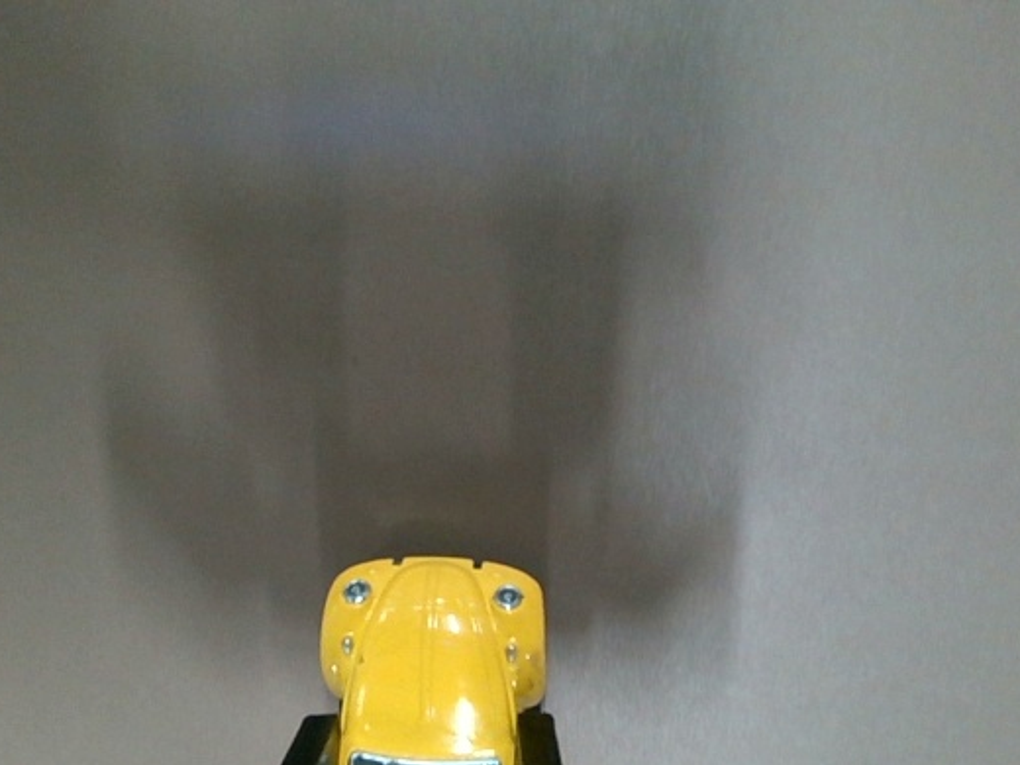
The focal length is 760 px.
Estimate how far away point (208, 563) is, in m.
0.176
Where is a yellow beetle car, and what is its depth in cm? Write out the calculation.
Location: (432, 638)
Edge pixels: (340, 749), (518, 749)
Size in the image = 518 − 340 = 178 px
True size ≈ 3.3 cm
Depth = focal length × true size ÷ size in the image = 760 × 3.3 ÷ 178 = 14.1 cm
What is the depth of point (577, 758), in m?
0.174
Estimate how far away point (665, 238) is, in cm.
15.1
